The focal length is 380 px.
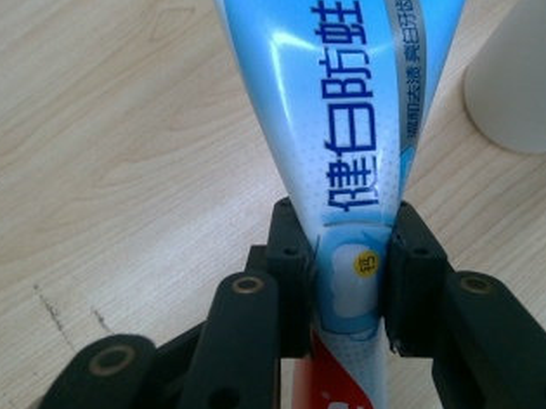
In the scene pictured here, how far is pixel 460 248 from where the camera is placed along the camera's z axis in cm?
19.6

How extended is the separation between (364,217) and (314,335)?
32 millimetres

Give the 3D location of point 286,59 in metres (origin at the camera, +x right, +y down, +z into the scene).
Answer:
(0.003, -0.028, 0.074)

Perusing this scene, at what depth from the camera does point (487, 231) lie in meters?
0.20

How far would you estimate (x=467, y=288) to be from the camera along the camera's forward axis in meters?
0.07

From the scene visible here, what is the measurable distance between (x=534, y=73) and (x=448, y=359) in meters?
0.13

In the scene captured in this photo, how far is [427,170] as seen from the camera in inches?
7.99

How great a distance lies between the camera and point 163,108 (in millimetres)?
223

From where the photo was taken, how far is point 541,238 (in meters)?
0.19

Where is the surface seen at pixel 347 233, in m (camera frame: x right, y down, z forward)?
(0.017, 0.006, 0.083)

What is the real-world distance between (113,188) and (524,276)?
9.13 inches

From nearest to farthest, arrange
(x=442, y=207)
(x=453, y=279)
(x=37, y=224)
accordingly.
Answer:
(x=453, y=279) < (x=442, y=207) < (x=37, y=224)

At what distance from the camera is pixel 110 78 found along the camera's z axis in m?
0.23

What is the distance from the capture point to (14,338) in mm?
217

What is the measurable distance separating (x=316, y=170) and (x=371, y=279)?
0.095ft

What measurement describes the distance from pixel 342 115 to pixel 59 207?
7.92 inches

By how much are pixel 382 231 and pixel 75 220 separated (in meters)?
0.19

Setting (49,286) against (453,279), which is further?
(49,286)

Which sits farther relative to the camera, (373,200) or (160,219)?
(160,219)

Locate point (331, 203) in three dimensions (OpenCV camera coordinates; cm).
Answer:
(1.3, 0.0, 8.1)

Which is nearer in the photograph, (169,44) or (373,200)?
(373,200)

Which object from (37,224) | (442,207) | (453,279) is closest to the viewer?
(453,279)

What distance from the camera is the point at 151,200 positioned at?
218mm
